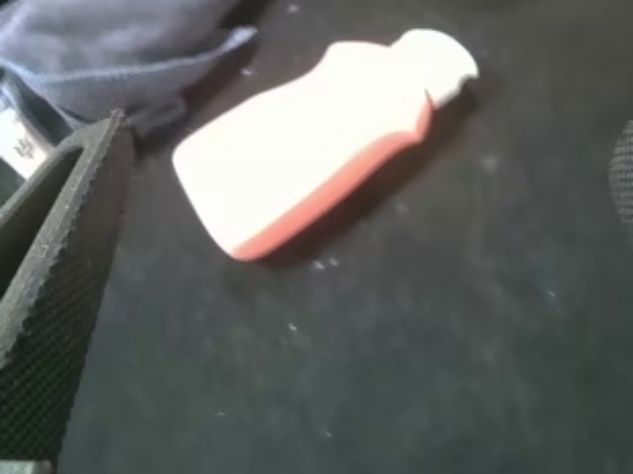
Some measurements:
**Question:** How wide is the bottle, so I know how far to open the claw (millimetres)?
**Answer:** 46 mm

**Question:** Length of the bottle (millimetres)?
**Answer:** 115 mm

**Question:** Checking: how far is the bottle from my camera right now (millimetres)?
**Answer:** 239 mm

